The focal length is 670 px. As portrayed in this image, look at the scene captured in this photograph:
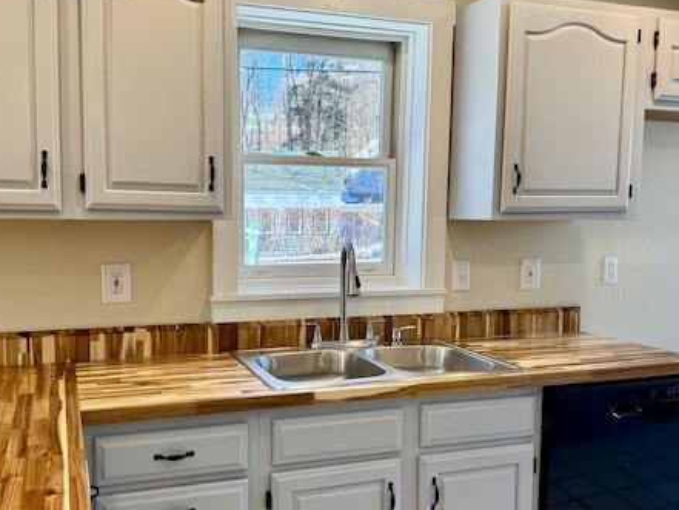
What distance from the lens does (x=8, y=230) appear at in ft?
6.64

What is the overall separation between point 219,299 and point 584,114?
142 centimetres

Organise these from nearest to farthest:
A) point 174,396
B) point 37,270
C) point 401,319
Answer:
point 174,396 → point 37,270 → point 401,319

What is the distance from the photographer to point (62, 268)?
2.09 meters

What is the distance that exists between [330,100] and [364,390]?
1202 mm

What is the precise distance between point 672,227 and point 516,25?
4.28 feet

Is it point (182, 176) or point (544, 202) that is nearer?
point (182, 176)

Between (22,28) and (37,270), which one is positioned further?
(37,270)

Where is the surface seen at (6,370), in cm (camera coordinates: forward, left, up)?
(194, 100, -35)

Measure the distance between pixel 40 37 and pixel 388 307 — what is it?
4.83 feet

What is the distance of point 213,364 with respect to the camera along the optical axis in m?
2.09

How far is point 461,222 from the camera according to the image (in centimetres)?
263

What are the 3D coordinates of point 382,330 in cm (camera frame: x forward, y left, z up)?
(250, -16, -28)

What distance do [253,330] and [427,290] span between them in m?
0.70

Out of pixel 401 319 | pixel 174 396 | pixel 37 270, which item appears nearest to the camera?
pixel 174 396

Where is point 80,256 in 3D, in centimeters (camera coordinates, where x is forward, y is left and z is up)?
(211, 84, 0)

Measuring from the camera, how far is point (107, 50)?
5.95 ft

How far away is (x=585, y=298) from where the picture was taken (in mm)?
2899

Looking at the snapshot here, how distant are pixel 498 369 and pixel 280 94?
1242 millimetres

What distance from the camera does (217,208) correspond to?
1.97m

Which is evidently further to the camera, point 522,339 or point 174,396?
point 522,339

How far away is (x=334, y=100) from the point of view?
257 cm

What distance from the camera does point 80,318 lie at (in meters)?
2.12
